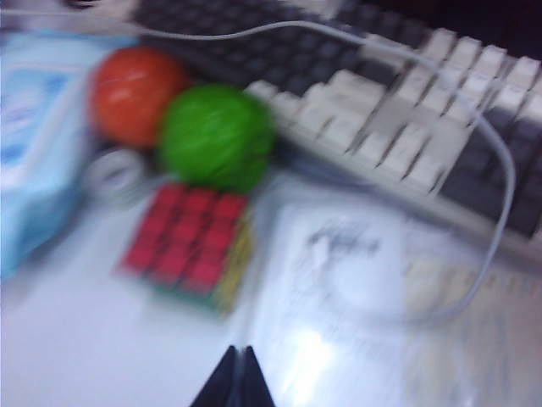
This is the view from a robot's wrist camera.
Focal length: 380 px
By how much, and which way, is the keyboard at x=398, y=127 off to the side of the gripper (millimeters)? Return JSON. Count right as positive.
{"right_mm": 93}
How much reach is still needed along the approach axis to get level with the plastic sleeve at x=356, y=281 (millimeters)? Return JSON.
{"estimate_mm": 126}
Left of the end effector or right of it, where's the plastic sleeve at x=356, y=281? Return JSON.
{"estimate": "right"}
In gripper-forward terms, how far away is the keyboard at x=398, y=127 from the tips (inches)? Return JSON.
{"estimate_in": 8.1}
